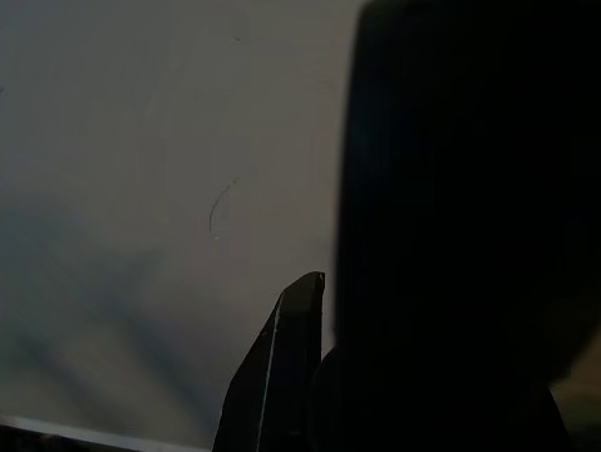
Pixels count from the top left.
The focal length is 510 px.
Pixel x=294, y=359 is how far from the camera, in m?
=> 0.086 m
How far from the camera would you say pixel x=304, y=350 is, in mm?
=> 87 mm
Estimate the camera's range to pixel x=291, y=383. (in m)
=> 0.081 m
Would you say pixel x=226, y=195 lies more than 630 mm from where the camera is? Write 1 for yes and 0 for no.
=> 0
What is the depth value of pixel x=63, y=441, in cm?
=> 71.1 cm
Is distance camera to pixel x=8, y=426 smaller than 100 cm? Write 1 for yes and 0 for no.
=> 1
